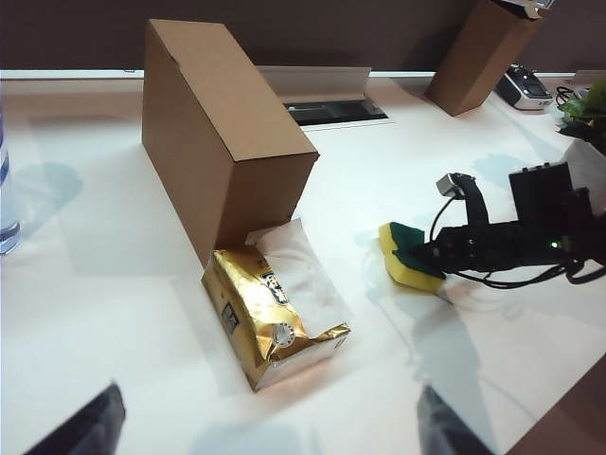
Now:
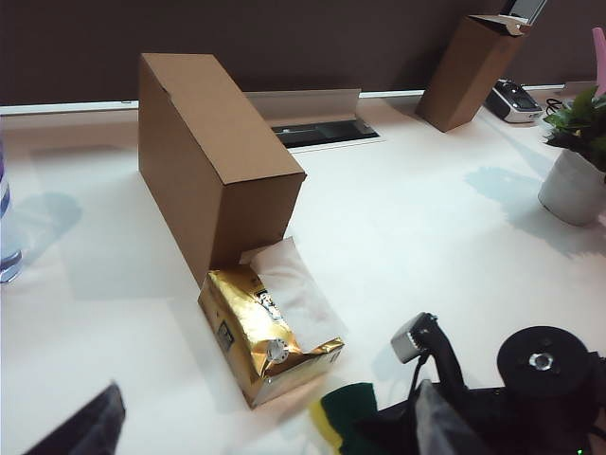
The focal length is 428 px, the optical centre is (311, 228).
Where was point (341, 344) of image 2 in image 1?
[347, 330]
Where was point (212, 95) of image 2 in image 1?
[222, 66]
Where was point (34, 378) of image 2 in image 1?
[32, 354]
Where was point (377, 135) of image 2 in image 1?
[385, 116]
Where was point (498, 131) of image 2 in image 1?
[507, 117]
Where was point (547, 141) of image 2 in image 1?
[560, 130]
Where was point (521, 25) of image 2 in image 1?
[539, 8]
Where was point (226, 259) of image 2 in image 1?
[233, 238]
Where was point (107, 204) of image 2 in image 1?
[109, 176]
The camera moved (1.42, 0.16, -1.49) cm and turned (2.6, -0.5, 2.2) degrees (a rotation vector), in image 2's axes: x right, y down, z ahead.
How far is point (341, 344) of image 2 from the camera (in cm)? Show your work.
Same point in image 1: (347, 330)
Lens distortion: small
Corrected for the turn = (347, 330) rotated by (-2.6, 0.5, -2.2) degrees = (356, 349)
Shift in x = 356 - 341 = 15 px
Pixels from centre = 356 - 311 = 45 px
Depth = (focal length · move right - pixels from centre · move ahead) / shift = (428 · 1.42 - 45 · (-1.49)) / 15 = (607.76 - (-67.05)) / 15 = 674.81 / 15 = 45.0 cm
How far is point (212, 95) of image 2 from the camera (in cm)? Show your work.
Same point in image 1: (222, 66)
Lens distortion: small
Corrected for the turn = (222, 66) rotated by (-2.6, 0.5, -2.2) degrees = (222, 91)
Shift in x = 222 - 212 = 10 px
Pixels from centre = 222 - 311 = -89 px
Depth = (focal length · move right - pixels from centre · move ahead) / shift = (428 · 1.42 - (-89) · (-1.49)) / 10 = (607.76 - 132.61) / 10 = 475.15 / 10 = 47.5 cm
